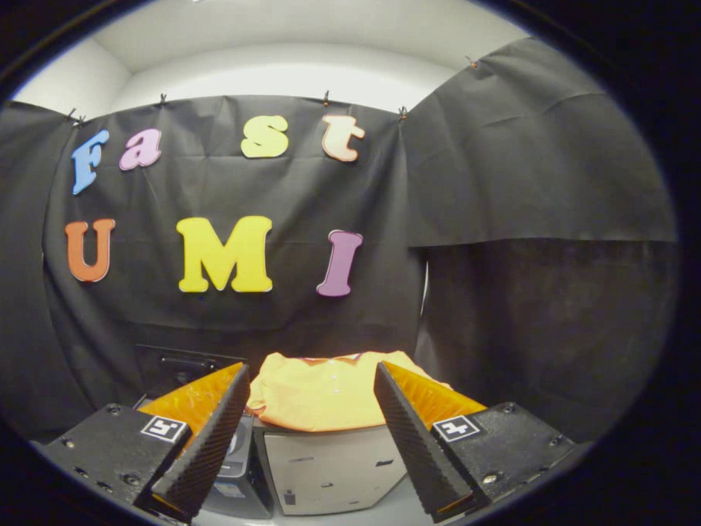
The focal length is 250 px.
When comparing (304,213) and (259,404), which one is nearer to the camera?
(259,404)

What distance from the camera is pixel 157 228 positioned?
728mm

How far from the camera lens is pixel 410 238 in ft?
3.200

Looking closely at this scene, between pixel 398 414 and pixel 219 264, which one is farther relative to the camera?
pixel 219 264

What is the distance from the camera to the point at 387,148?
1011mm

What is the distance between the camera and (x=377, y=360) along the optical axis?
1.775 feet

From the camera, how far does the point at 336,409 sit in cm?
35.7

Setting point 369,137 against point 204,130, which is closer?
point 204,130

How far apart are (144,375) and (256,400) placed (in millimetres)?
485

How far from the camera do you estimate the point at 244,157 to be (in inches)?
32.82

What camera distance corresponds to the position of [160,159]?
2.305 ft

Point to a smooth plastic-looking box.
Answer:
(332, 470)

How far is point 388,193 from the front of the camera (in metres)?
1.005

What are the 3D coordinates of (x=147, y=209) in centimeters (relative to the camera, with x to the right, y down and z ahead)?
(-78.9, -25.6, 71.0)

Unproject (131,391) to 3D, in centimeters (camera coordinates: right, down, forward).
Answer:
(-103.1, 72.7, 65.7)

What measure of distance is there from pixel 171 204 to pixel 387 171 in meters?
0.909

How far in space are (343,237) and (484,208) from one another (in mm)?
540

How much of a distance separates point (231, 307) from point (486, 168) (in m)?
1.014
